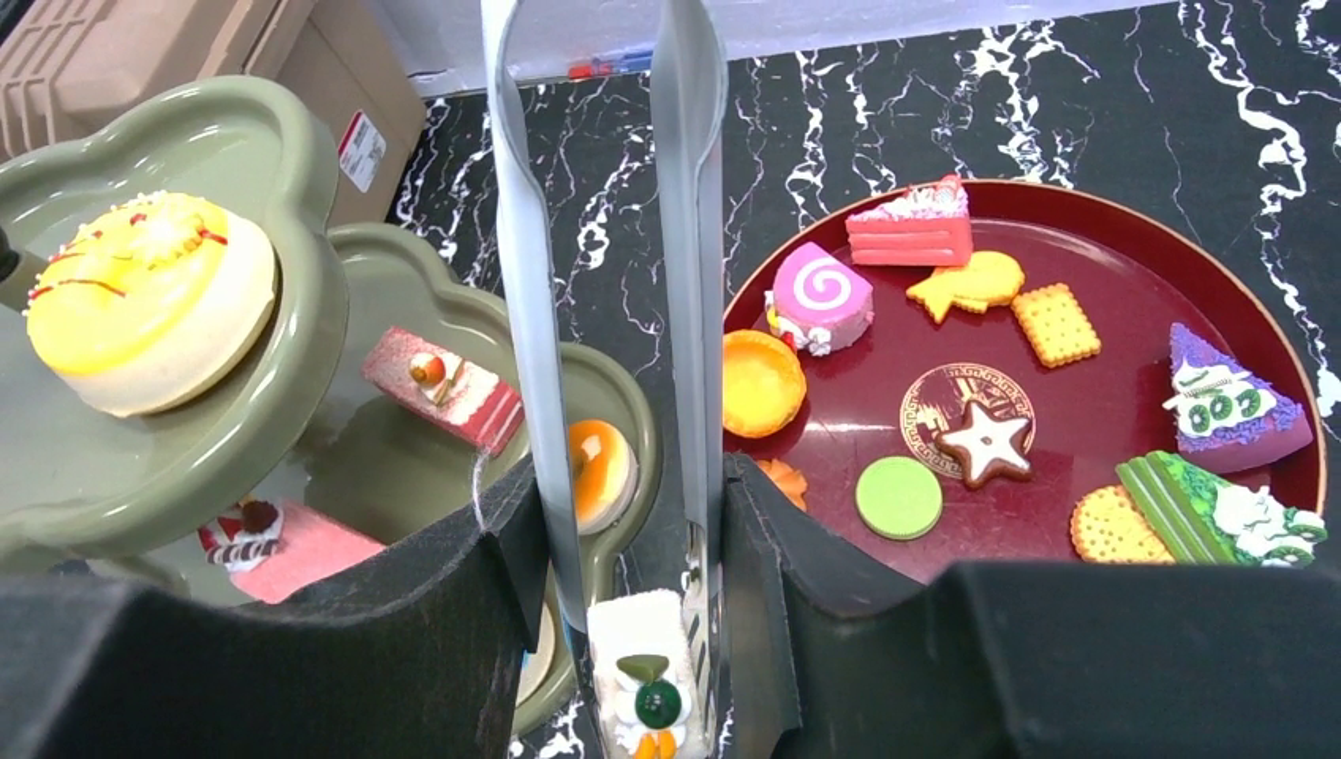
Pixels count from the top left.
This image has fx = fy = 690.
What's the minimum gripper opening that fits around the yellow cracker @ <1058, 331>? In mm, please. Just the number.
35
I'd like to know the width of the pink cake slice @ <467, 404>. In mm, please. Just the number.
29
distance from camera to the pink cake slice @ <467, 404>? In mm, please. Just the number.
276
